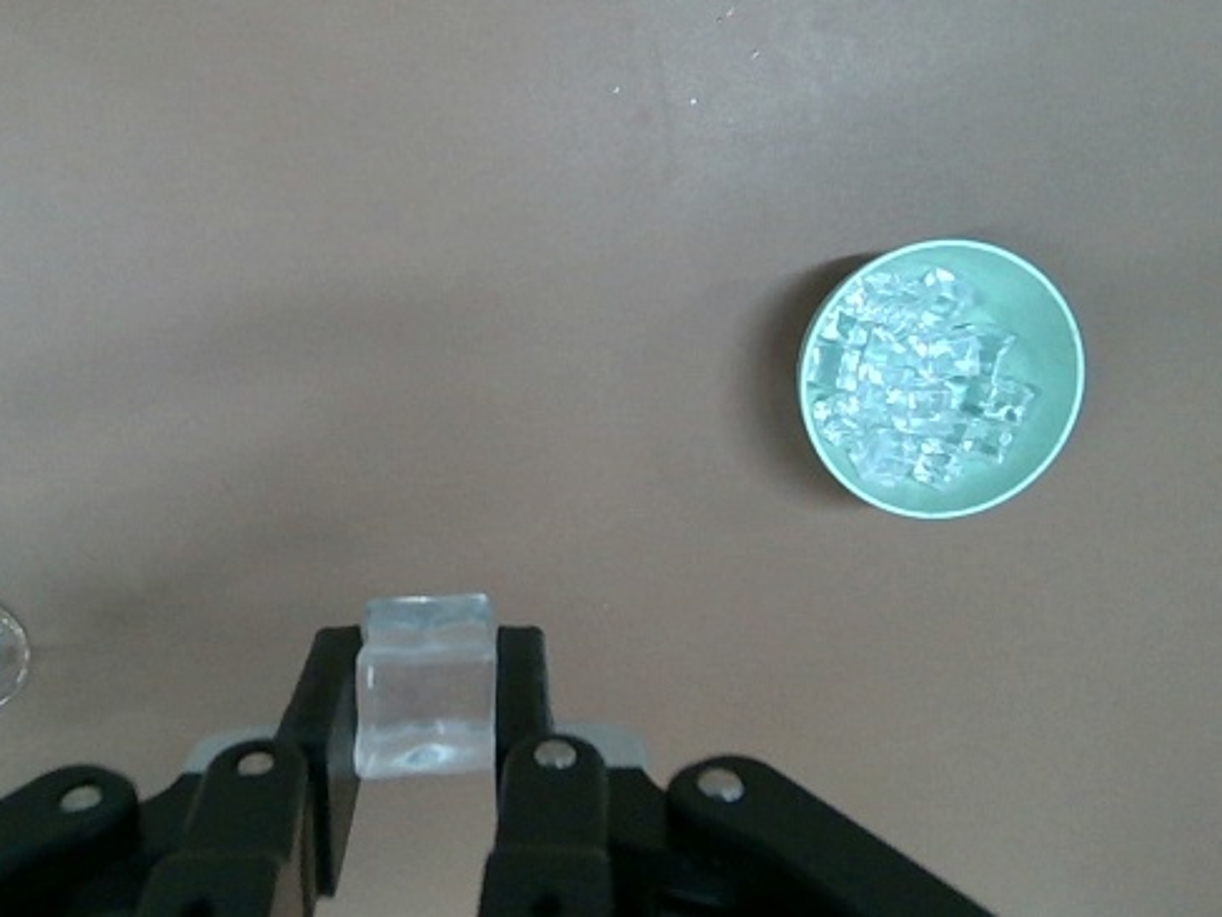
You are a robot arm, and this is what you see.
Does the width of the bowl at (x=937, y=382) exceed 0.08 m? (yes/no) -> yes
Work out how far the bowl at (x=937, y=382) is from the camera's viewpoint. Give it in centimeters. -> 49.0
